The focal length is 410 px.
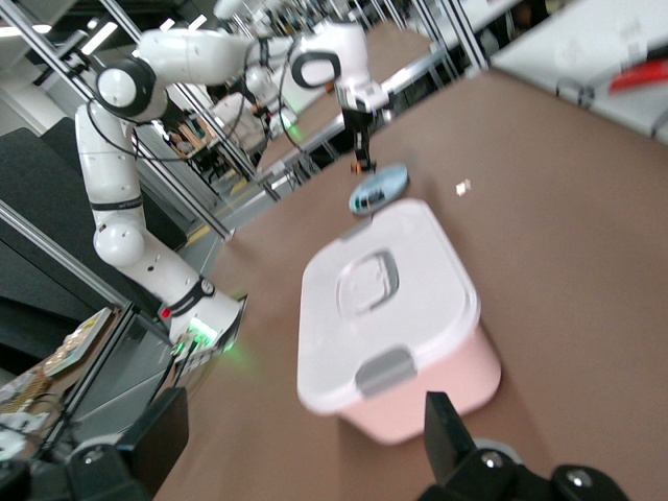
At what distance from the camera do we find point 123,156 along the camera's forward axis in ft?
2.787

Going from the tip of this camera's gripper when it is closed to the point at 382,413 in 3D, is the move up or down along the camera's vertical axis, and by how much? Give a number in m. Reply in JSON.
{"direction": "down", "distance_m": 0.126}

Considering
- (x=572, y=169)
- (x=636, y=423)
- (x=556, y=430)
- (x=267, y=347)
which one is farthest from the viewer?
(x=267, y=347)

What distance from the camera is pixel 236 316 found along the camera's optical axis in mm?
1065

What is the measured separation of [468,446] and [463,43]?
1.488m

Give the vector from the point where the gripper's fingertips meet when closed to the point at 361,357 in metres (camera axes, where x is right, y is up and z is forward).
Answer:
(0.038, -0.057, 0.285)

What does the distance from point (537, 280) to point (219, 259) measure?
1226mm

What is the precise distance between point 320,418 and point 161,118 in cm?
66.3

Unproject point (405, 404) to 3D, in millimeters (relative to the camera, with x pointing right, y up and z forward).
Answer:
(78, -172, 456)

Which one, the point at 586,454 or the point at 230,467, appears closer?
the point at 586,454

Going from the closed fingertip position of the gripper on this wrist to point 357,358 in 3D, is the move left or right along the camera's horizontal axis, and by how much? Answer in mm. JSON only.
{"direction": "right", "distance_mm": 34}

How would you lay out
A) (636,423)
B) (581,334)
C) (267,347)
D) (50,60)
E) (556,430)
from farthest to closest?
(50,60) → (267,347) → (581,334) → (556,430) → (636,423)

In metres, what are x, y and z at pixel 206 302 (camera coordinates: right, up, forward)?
(-0.329, -0.126, 1.017)

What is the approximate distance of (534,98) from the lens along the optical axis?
3.243ft

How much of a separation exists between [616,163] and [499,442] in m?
0.503

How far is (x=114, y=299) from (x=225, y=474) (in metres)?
1.469

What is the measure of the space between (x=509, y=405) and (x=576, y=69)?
884 mm

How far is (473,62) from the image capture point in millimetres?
1366

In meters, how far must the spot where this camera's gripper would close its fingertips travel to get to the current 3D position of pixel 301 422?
0.539

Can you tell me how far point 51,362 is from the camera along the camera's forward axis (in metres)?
1.823

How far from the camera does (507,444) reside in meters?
0.442

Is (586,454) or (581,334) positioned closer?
(586,454)

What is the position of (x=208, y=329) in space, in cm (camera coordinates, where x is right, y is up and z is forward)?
(-32.4, -19.4, 101.7)

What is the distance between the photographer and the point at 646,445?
0.370 metres

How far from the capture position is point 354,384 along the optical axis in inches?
16.86

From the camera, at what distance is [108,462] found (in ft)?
0.341

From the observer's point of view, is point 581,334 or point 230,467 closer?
point 581,334
